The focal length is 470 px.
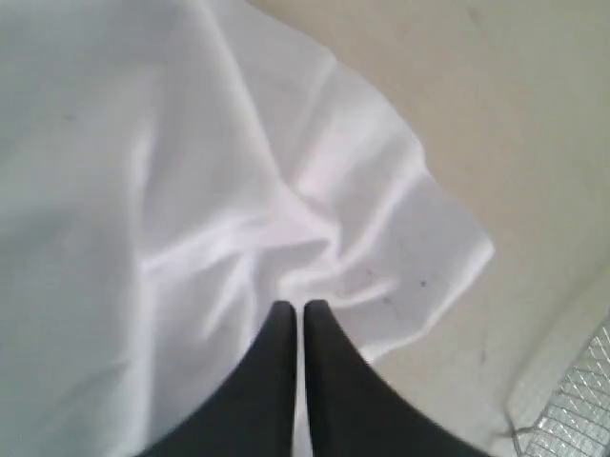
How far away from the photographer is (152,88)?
15.0 cm

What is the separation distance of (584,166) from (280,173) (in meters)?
0.157

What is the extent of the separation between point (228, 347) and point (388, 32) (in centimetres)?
13.2

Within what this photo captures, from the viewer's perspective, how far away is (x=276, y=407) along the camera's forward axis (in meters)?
0.071

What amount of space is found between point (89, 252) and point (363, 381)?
10.6cm

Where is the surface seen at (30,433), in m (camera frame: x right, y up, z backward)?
(-0.086, -0.071, -0.149)

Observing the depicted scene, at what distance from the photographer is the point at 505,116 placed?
8.12 inches

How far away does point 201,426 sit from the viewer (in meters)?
0.065

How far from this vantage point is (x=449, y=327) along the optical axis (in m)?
0.214

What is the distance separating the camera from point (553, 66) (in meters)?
0.212

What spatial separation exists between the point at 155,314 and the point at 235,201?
1.86 inches

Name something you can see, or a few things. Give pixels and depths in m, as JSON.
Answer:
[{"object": "shirt", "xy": [115, 190], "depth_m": 0.151}]

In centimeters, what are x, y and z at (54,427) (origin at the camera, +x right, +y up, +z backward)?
(-7.9, -7.0, -15.1)

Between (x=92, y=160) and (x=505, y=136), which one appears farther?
(x=505, y=136)

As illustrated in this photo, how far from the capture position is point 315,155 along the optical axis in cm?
17.5

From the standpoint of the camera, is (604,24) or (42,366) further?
(604,24)

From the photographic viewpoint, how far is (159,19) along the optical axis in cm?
14.8
